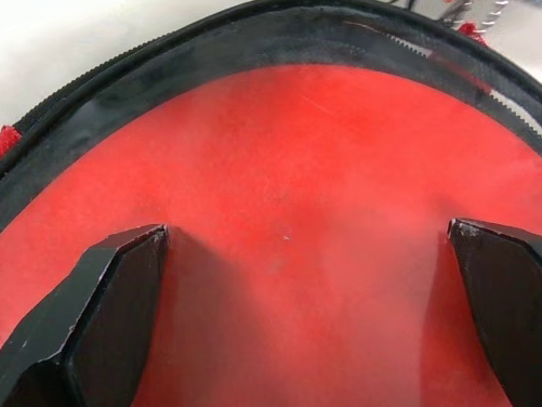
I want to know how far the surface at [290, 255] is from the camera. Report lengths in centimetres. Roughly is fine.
10
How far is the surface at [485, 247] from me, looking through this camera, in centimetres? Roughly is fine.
9
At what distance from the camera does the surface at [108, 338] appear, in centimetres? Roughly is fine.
7
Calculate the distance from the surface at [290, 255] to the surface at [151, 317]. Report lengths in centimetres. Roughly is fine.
3
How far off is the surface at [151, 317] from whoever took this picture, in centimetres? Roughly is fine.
9
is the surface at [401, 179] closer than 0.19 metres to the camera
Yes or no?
yes
